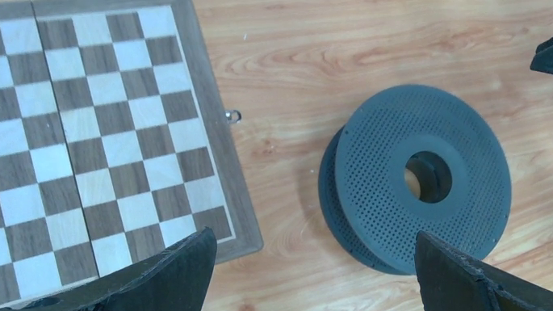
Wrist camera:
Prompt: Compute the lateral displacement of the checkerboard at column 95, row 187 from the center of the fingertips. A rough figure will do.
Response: 0.20 m left.

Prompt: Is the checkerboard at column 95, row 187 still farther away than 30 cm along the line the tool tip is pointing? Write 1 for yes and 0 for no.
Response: 0

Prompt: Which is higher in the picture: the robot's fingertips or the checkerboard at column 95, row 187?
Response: The checkerboard at column 95, row 187.

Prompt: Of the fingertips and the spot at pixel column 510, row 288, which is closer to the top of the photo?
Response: The fingertips.

